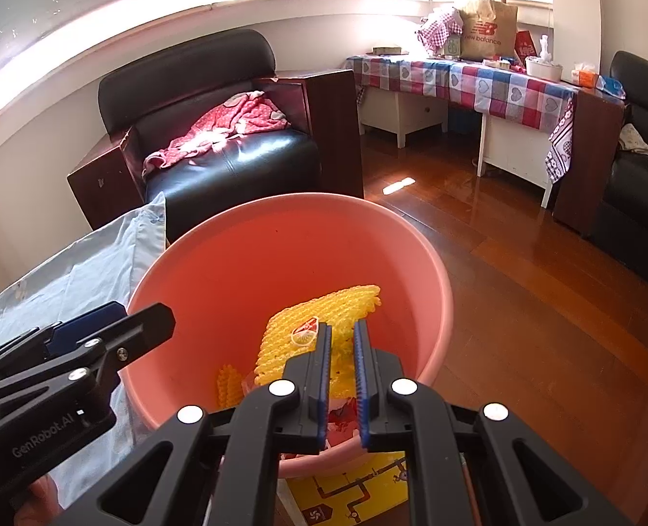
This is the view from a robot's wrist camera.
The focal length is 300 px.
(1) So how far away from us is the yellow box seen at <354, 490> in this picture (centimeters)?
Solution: Maybe 26.2 centimeters.
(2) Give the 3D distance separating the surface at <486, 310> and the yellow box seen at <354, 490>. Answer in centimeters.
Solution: Close to 62.1 centimeters.
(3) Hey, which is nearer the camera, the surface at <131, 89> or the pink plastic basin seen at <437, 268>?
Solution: The pink plastic basin seen at <437, 268> is nearer the lens.
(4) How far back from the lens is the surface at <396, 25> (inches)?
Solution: About 48.3 inches.
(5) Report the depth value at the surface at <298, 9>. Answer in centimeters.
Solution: Maybe 112.5 centimeters.
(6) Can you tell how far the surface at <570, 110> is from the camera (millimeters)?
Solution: 648 millimeters from the camera.
